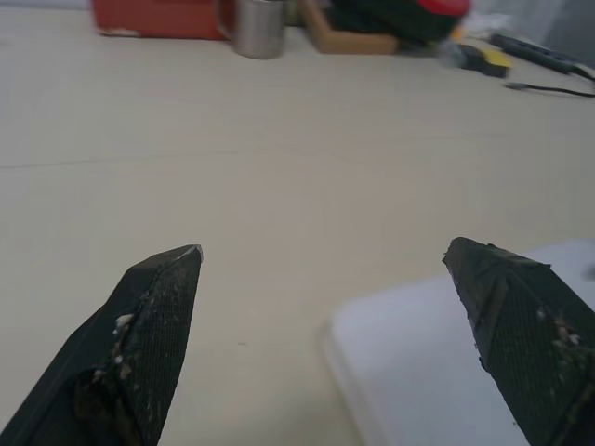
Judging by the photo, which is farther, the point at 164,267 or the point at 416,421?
the point at 416,421

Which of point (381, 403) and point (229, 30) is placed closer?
point (381, 403)

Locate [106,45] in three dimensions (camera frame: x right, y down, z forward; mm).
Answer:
(-240, -225, 456)

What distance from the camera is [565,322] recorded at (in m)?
0.061

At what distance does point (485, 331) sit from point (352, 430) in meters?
0.103

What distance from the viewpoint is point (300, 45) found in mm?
537

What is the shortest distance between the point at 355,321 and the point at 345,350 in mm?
19

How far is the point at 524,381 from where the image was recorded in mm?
70

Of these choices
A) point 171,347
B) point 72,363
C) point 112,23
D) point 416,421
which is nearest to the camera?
point 72,363

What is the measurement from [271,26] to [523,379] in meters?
0.478

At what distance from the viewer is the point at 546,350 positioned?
0.064m

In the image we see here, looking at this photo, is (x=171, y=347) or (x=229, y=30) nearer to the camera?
(x=171, y=347)

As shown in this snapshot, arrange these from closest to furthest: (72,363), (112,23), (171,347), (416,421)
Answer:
(72,363) < (171,347) < (416,421) < (112,23)

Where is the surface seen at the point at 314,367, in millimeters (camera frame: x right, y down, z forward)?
(8, 70, 179)

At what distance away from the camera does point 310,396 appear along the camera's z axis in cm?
16.9

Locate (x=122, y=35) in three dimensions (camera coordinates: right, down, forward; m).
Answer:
(-0.229, -0.248, 0.475)

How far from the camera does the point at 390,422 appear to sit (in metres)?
0.163

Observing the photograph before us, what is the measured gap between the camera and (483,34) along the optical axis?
0.700 m

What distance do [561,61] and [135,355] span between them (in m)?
0.768

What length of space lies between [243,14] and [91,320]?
0.464 meters

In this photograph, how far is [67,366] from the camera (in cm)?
5.6

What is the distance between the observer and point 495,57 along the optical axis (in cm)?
55.5

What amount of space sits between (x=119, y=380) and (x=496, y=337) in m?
0.075
